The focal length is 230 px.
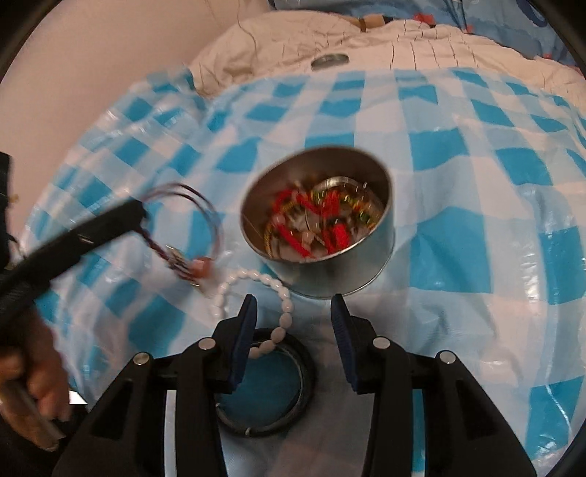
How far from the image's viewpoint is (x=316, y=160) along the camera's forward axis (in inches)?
6.38

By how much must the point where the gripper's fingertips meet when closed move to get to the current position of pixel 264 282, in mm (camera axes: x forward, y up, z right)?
(32, 10, -23)

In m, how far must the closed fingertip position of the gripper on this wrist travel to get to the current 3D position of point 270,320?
0.03

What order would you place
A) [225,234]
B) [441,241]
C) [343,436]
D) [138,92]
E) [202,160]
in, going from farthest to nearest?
[138,92] → [202,160] → [225,234] → [441,241] → [343,436]

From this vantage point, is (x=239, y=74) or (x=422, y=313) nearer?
(x=422, y=313)

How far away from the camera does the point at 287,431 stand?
9.9 centimetres

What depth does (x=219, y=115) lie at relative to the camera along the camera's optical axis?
0.34m

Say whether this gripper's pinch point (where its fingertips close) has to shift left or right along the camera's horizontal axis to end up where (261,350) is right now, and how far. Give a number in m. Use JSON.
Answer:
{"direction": "left", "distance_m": 0.022}

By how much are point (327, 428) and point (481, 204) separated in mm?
169

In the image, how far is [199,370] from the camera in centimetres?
6.2

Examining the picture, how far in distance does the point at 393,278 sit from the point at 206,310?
0.14 m

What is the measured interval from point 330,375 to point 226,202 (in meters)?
0.18

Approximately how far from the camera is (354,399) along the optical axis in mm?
100

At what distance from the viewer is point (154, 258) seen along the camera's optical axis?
225 mm

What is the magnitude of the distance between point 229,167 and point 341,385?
242 millimetres

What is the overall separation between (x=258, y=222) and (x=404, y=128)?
6.84 inches

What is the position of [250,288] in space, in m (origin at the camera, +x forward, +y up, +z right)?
(0.165, -0.032, -0.033)

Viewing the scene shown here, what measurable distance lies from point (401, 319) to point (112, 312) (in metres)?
0.29

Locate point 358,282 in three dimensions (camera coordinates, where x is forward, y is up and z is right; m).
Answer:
(0.132, -0.022, 0.039)

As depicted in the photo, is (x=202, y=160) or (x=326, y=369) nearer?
(x=326, y=369)

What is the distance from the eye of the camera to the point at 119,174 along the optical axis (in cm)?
29.8

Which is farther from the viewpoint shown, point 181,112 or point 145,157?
point 181,112

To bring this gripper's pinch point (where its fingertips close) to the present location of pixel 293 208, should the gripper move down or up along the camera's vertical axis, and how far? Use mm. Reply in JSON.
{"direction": "up", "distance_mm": 64}

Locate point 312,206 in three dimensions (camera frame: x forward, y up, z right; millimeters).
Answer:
(148, 26, 12)

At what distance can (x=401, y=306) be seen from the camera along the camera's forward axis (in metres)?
0.11

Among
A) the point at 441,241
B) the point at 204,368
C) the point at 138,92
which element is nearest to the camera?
the point at 204,368

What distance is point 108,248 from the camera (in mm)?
267
